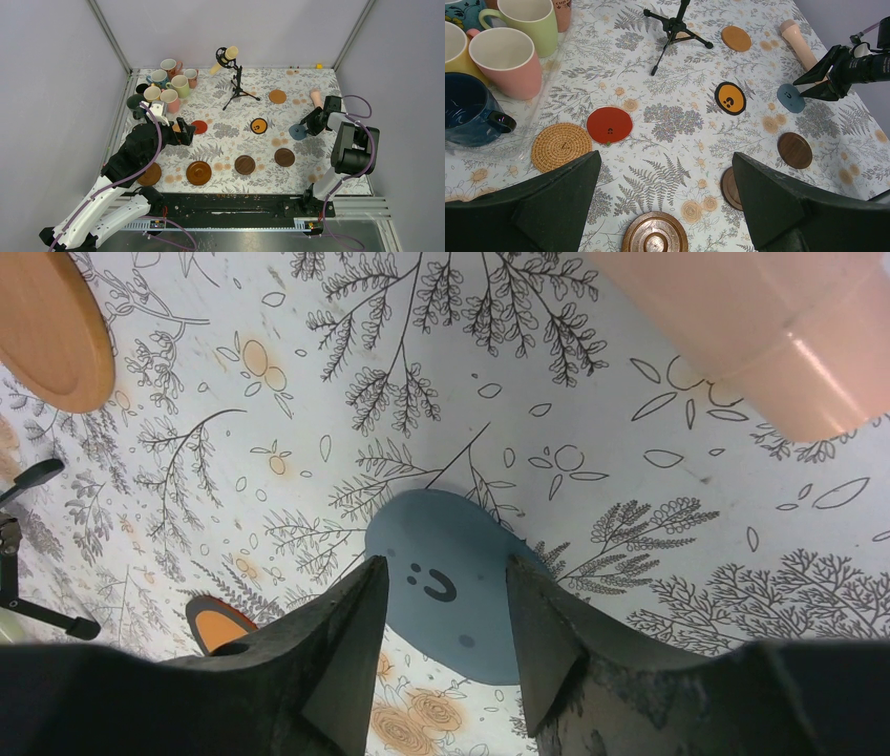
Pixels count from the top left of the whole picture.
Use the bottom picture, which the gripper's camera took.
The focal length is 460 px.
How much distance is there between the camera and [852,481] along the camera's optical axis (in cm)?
10.1

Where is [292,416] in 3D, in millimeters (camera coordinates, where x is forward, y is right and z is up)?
(165, -57, 34)

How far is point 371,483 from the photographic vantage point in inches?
6.51

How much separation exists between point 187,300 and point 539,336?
0.127 metres

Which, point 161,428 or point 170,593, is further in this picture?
point 170,593

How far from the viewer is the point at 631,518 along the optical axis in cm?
12.9

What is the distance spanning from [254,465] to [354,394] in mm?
67

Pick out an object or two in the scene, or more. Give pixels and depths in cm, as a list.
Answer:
- blue coaster (445, 520): 15.8 cm

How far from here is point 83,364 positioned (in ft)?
0.629

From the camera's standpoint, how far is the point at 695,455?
0.113 m

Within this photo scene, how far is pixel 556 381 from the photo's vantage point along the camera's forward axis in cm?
11.8

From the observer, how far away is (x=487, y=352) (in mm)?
122

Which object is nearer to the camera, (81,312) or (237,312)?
(237,312)

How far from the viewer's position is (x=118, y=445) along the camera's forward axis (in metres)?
0.226

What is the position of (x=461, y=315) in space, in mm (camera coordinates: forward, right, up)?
(120, 3, 52)

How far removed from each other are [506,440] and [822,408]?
2.91 inches

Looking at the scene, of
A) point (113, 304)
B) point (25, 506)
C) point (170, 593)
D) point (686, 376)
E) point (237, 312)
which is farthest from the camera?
point (25, 506)

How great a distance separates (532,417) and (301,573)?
13.8cm
